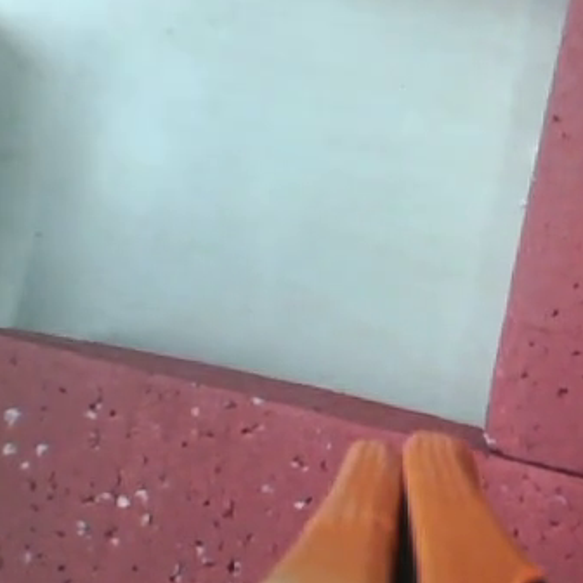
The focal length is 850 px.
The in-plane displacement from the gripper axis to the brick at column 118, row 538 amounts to 0.06 m to the left and 0.05 m down.
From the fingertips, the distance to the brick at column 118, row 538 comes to 0.09 m.
